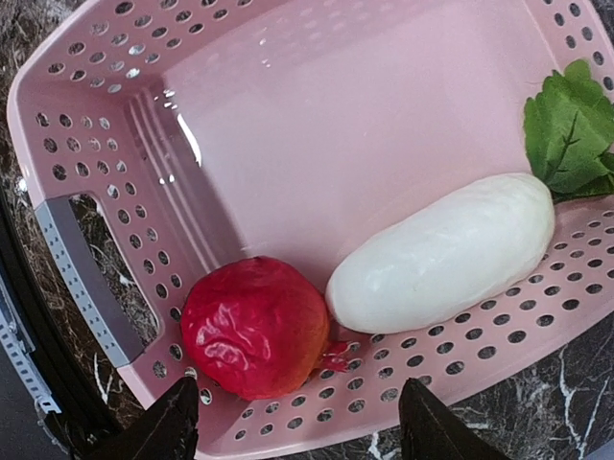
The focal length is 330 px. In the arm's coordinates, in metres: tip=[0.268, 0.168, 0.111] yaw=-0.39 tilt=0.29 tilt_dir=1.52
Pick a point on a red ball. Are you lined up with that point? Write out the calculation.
Red ball: pixel (254, 326)
Where the gripper would land: (309, 333)
Offset right in the picture: about -0.022 m
Offset up in the picture: about 0.006 m
Picture right, in the arm's axes = (cos(yaw), sin(yaw)) = (cos(-0.39), sin(-0.39)) = (0.925, -0.380)
Picture up, in the arm's axes = (-sin(yaw), cos(yaw)) = (0.380, 0.925)
Move = offset right * picture right + offset up * picture up = -0.022 * (0.925, -0.380) + 0.006 * (0.380, 0.925) = (-0.018, 0.014) m
New position = tip + move = (0.268, 0.168) + (-0.018, 0.014) = (0.250, 0.182) m
Length of the move = sqrt((-0.018)^2 + 0.014^2) = 0.023 m
Lined up (within 0.02 m)? 0.023 >= 0.02, so no
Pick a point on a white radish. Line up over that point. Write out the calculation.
White radish: pixel (446, 254)
Where the gripper would land: (309, 333)
Offset right in the picture: about 0.057 m
Offset up in the picture: about 0.034 m
Picture right, in the arm's axes = (cos(yaw), sin(yaw)) = (cos(-0.39), sin(-0.39)) = (0.925, -0.380)
Picture up, in the arm's axes = (-sin(yaw), cos(yaw)) = (0.380, 0.925)
Move = offset right * picture right + offset up * picture up = 0.057 * (0.925, -0.380) + 0.034 * (0.380, 0.925) = (0.066, 0.010) m
New position = tip + move = (0.268, 0.168) + (0.066, 0.010) = (0.334, 0.178) m
Length of the move = sqrt(0.066^2 + 0.010^2) = 0.067 m
Lined up to begin with (within 0.02 m)? 0.067 >= 0.02, so no
